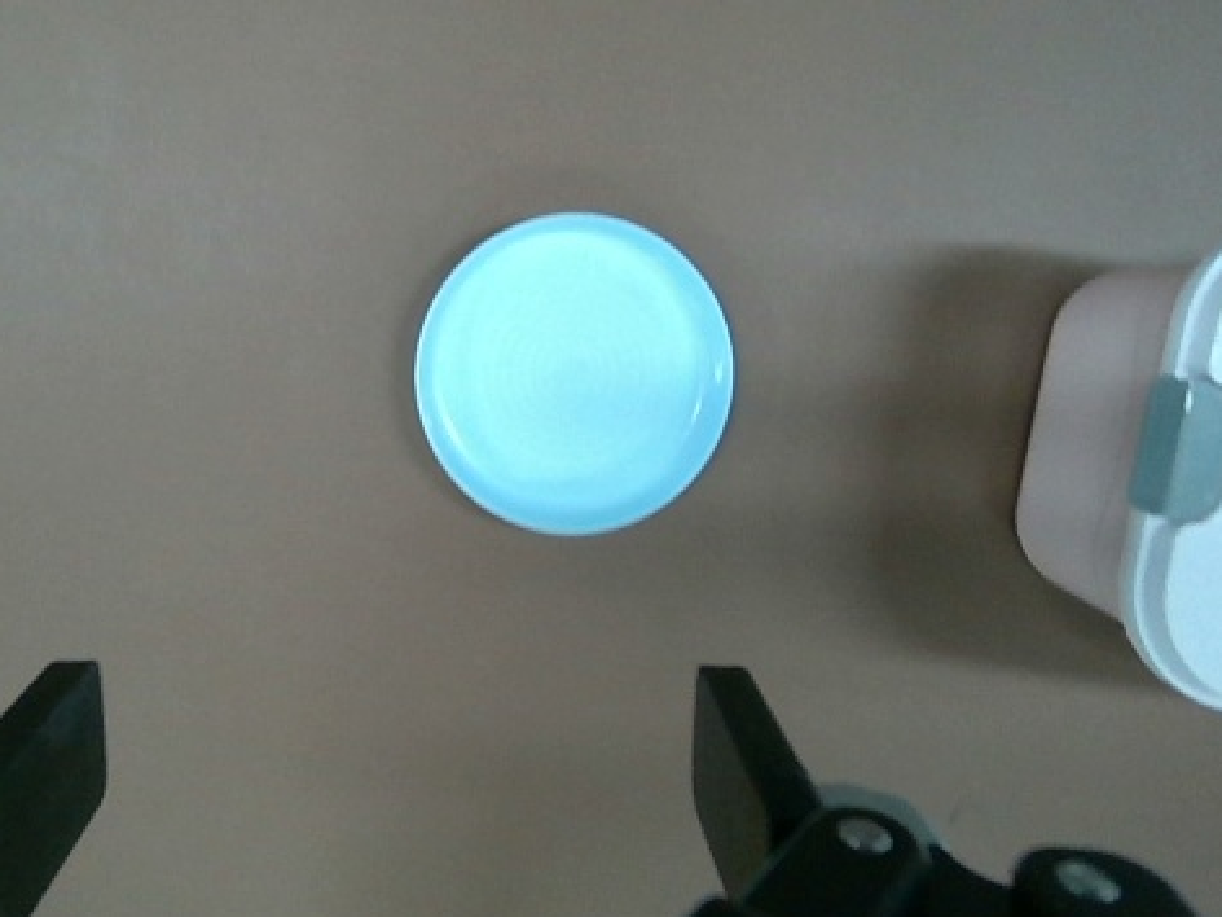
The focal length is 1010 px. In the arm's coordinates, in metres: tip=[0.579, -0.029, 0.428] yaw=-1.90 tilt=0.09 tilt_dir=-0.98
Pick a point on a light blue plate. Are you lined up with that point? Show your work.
Light blue plate: pixel (576, 350)
Spot straight below the gripper: (407, 435)
Error right in the picture ≈ 0.102 m
Error up in the picture ≈ 0.049 m
Picture right, in the arm's axes = (cos(yaw), sin(yaw)) = (cos(-1.90), sin(-1.90)) = (-0.323, -0.946)
Picture up, in the arm's axes = (-sin(yaw), cos(yaw)) = (0.946, -0.323)
Move = error right × picture right + error up × picture up = 0.102 × (-0.323, -0.946) + 0.049 × (0.946, -0.323) = (0.013, -0.112) m
New position = tip + move = (0.579, -0.029) + (0.013, -0.112) = (0.592, -0.141) m
Length of the move = √(0.013² + (-0.112)²) = 0.113 m
Lined up (within 0.02 m)? 0.113 ≥ 0.02, so no
